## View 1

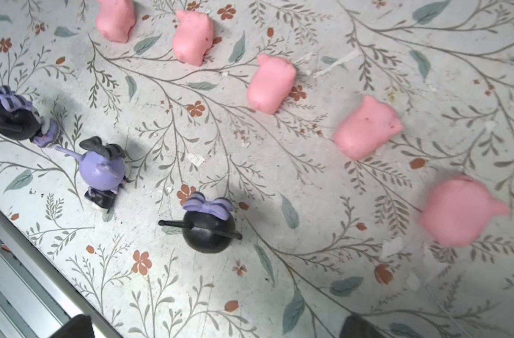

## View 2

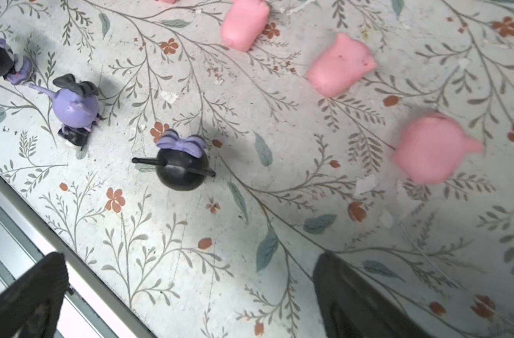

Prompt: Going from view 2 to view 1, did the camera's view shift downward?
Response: No

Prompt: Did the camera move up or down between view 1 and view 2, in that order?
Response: Down

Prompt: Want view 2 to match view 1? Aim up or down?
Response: Up

